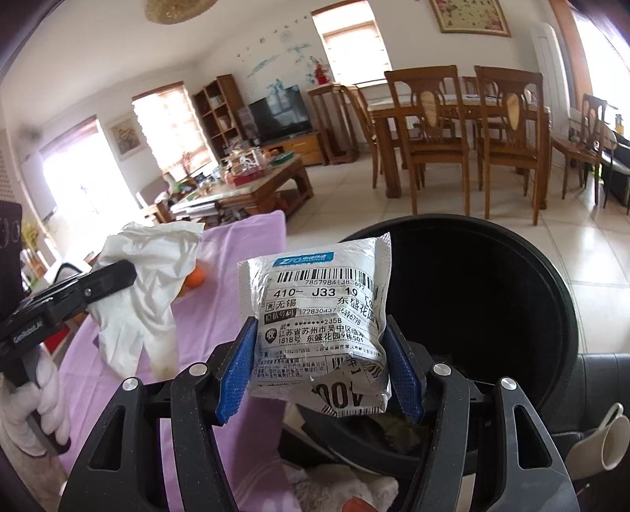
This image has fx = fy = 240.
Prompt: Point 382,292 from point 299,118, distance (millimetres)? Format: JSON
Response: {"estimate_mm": 3636}

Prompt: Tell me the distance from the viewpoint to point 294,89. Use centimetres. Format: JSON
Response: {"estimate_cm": 277.1}

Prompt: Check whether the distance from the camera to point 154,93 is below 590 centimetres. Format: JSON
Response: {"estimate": true}

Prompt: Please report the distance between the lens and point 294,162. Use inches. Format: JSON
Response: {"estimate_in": 82.8}

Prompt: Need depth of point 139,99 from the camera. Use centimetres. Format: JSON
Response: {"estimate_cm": 247.5}

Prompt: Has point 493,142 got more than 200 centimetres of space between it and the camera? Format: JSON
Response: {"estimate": false}

